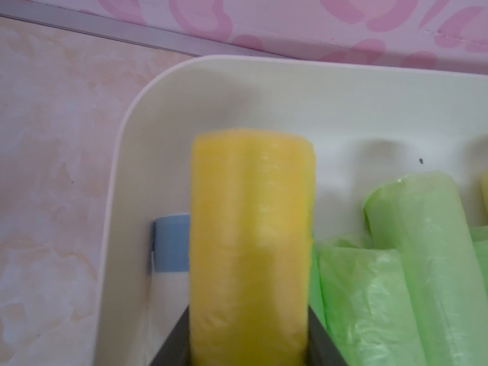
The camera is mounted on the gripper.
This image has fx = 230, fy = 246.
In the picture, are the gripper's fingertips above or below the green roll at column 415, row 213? Below
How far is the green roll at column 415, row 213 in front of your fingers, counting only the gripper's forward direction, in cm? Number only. 6
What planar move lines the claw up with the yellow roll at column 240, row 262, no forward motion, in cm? left: 0, then up: 4
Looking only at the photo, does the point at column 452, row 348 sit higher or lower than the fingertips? Lower
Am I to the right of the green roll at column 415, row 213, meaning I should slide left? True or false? False
